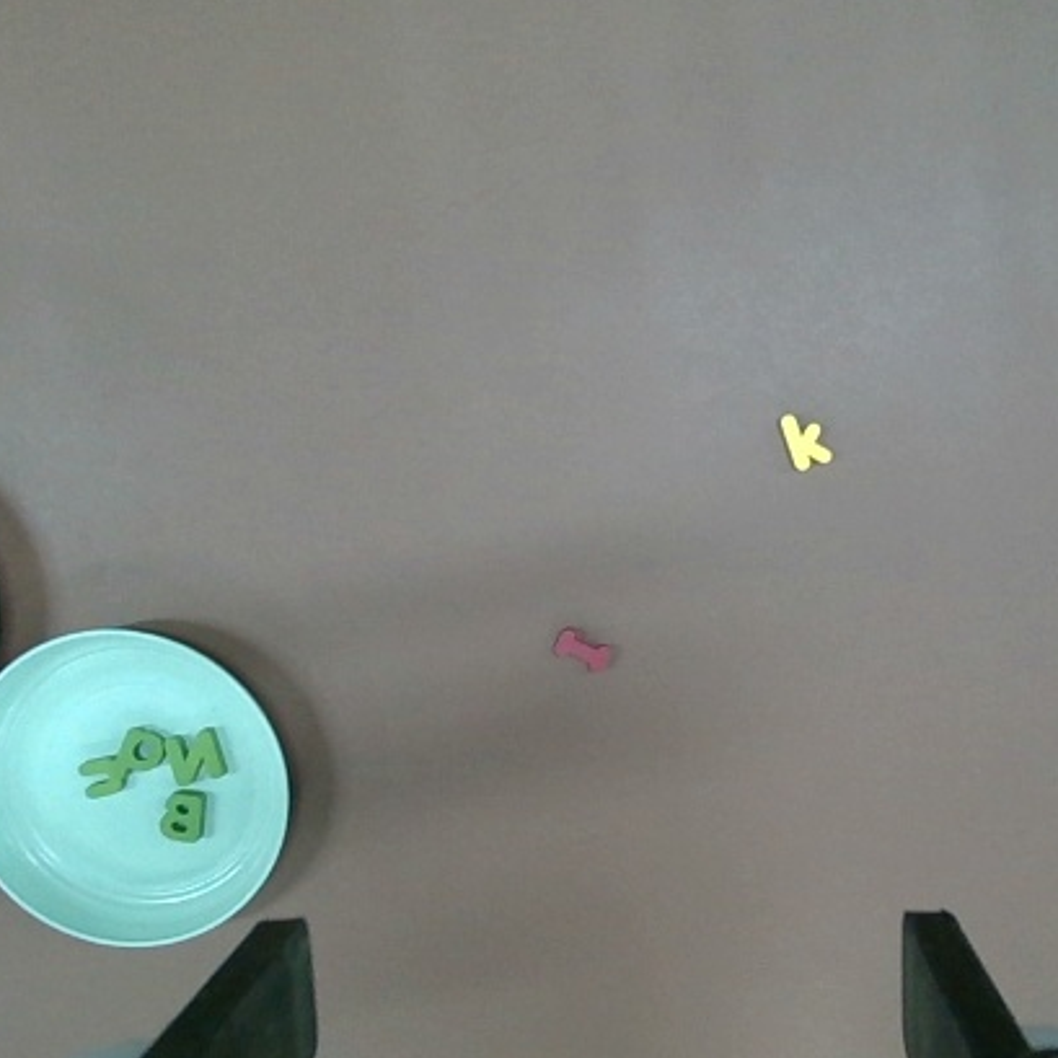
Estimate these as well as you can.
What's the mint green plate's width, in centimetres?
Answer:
19.9 cm.
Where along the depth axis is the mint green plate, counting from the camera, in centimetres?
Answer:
62.0 cm.
